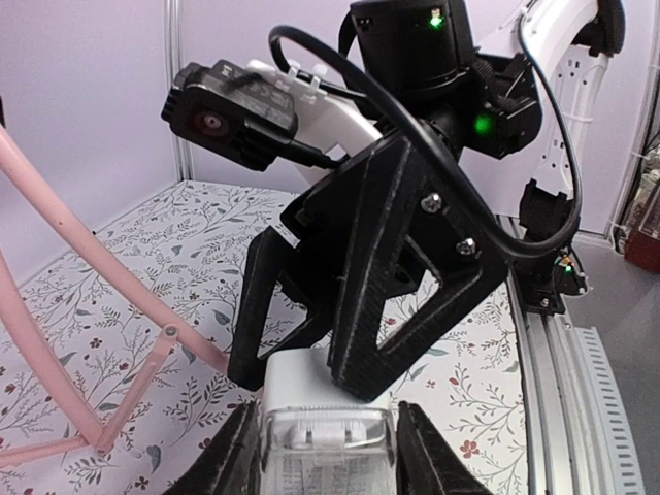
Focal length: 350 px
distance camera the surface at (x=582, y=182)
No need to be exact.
58 cm
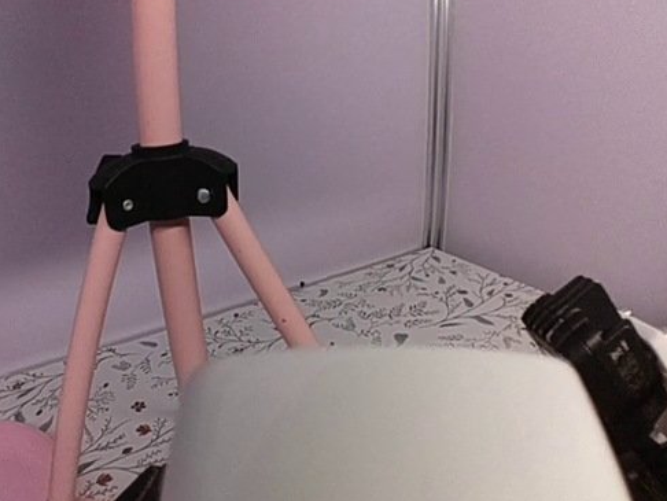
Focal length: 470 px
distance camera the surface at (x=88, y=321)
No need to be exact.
17 cm
